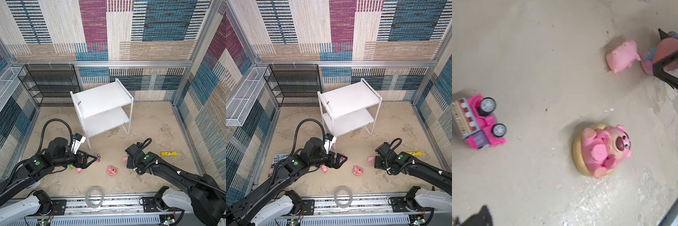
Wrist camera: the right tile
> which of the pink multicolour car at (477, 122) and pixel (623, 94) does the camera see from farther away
Pixel (623, 94).
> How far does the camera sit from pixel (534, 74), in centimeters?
30.0 cm.
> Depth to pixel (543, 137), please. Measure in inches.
11.5 in.
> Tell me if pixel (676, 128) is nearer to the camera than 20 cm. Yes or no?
No.
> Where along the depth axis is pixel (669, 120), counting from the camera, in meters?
0.364 m.
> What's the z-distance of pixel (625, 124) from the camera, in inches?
13.1 in.
